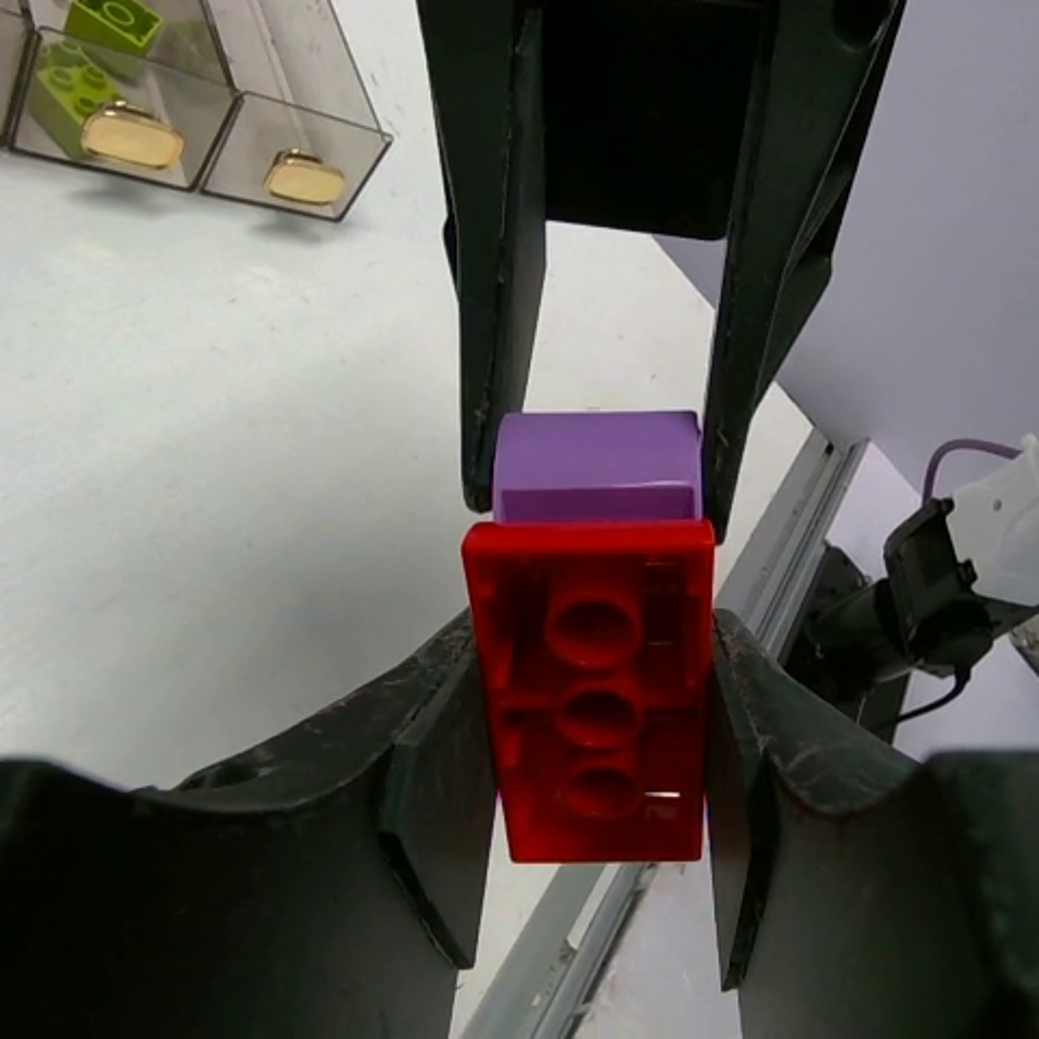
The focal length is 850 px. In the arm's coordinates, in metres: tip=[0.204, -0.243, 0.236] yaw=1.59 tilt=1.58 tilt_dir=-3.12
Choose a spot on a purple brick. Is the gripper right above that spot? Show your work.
Purple brick: at (581, 466)
Going straight down, the gripper lands at: (193, 905)
Offset right in the picture ≈ -0.023 m, ignoring height (the point only appears right of the landing spot because of the viewpoint)
Offset up in the picture ≈ 0.006 m
Picture right, in the arm's axes = (cos(yaw), sin(yaw)) = (cos(1.59), sin(1.59)) = (-0.019, 1.000)
Picture up, in the arm's axes = (-sin(yaw), cos(yaw)) = (-1.000, -0.019)
Move = offset right × picture right + offset up × picture up = -0.023 × (-0.019, 1.000) + 0.006 × (-1.000, -0.019) = (-0.006, -0.023) m
New position = tip + move = (0.204, -0.243) + (-0.006, -0.023) = (0.198, -0.266) m
Distance to move = √((-0.006)² + (-0.023)²) = 0.024 m
Lined up (within 0.02 m)? 0.024 ≥ 0.02, so no
